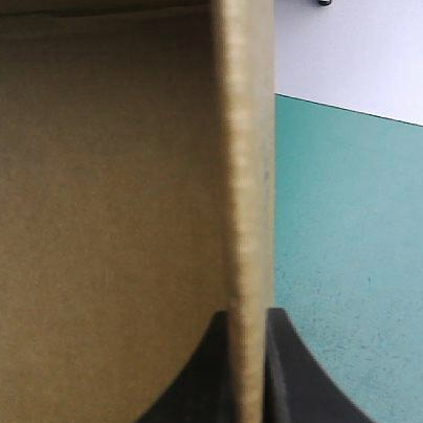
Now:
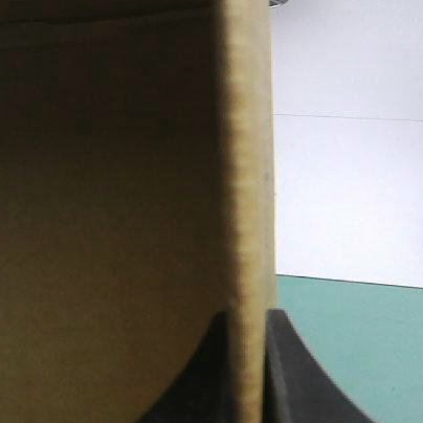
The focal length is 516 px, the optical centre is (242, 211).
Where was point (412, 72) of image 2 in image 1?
out of view
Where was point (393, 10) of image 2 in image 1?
out of view
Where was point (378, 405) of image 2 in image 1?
[412, 243]
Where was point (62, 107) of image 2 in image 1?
out of view
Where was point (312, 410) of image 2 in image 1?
on the gripper
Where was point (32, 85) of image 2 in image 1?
out of view
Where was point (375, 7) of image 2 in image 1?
out of view
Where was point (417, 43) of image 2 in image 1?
out of view
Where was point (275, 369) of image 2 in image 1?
on the gripper
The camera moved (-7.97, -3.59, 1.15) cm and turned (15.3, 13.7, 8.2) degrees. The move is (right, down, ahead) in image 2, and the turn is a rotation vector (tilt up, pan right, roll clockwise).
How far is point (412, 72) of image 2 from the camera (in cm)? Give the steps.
Same point in image 1: out of view, so can't triangulate
Depth by eye ≈ 203.7 cm
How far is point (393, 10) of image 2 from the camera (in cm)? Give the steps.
Same point in image 1: out of view, so can't triangulate
Depth by eye ≈ 183.5 cm
